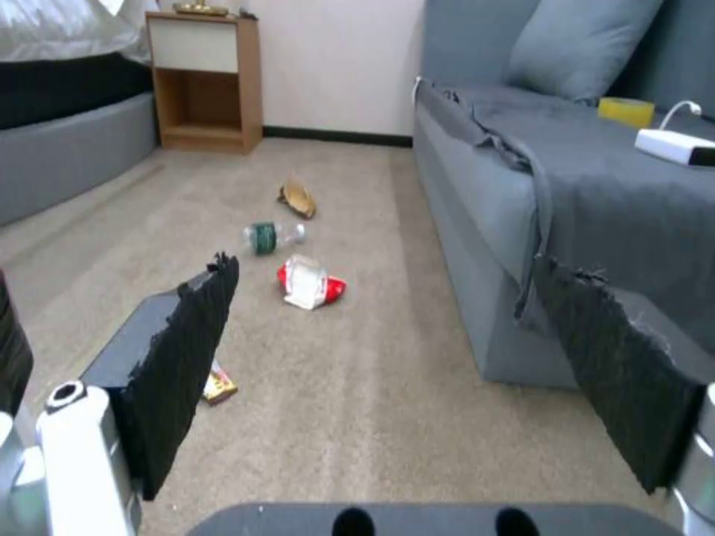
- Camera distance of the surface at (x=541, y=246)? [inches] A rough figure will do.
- Around 20in.
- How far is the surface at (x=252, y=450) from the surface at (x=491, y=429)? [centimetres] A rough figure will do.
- Estimated: 38cm.
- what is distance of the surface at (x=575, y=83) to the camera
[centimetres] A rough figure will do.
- Close to 114cm.
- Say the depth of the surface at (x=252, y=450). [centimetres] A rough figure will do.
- It's roughly 54cm from the lens.
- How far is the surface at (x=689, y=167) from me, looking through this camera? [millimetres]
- 593mm from the camera.
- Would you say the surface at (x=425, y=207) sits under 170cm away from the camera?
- yes
